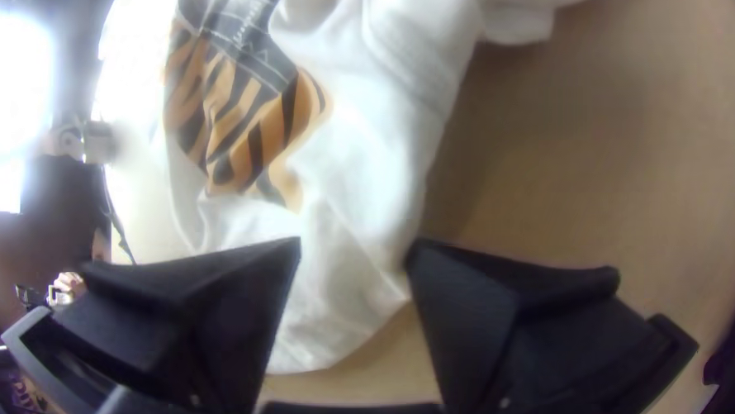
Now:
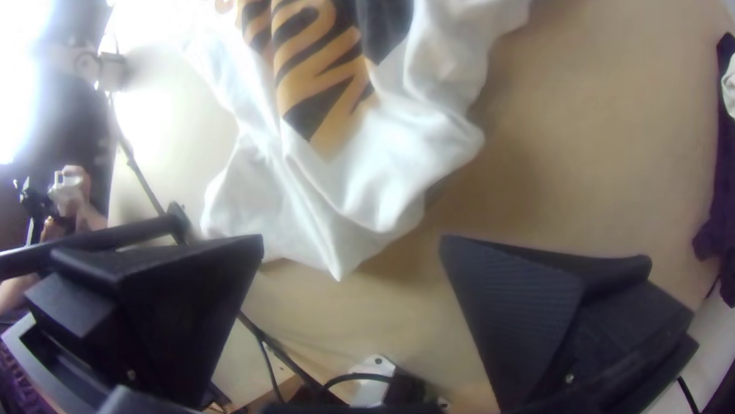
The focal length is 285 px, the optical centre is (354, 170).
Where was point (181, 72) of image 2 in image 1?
[151, 167]
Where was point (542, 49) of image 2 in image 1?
[576, 193]
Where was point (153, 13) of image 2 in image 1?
[128, 85]
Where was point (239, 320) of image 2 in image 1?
hidden
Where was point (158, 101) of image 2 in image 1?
[137, 191]
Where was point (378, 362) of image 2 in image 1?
out of view
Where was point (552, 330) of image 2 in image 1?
on the gripper
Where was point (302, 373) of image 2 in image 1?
out of view
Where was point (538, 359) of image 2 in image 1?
on the gripper
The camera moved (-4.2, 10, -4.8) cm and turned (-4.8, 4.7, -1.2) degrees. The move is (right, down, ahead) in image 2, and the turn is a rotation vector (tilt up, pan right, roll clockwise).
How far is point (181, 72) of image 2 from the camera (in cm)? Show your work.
In image 1: (151, 167)
Lens distortion: too large to triangulate
Depth by eye ≈ 31.4 cm
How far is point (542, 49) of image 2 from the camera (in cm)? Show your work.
In image 1: (576, 193)
Lens distortion: too large to triangulate
Depth by eye ≈ 17.3 cm
